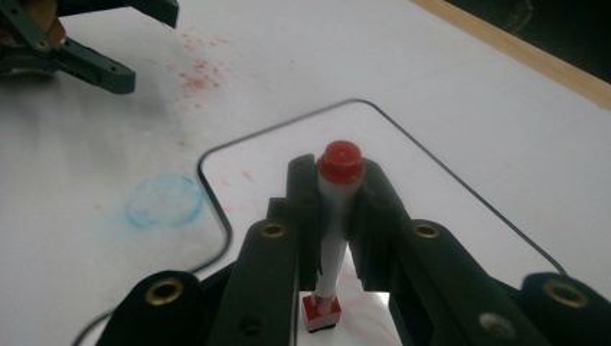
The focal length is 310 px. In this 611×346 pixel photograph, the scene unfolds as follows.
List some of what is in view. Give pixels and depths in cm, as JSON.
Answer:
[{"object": "red marker", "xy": [333, 238], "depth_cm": 9.4}]

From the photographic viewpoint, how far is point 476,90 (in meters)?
0.309

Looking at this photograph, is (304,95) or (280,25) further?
(280,25)

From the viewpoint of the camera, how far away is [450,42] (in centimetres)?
36.9

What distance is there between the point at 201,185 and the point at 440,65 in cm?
27.7

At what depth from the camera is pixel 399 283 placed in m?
0.073

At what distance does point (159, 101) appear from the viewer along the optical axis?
10.58 inches

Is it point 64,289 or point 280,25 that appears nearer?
point 64,289

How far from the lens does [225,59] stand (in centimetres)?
31.6

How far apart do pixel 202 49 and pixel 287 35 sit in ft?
0.315

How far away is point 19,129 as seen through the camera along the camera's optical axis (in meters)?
0.238

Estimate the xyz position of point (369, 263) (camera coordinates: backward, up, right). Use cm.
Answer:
(-8.0, -2.3, 1.7)

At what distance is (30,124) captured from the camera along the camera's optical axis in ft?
0.793

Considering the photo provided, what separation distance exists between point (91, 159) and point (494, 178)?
29.8cm

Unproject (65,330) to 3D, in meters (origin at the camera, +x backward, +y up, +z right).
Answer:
(-0.153, -0.078, -0.118)

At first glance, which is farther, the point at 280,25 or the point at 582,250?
the point at 280,25

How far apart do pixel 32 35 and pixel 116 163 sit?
87 mm

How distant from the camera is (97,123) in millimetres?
247
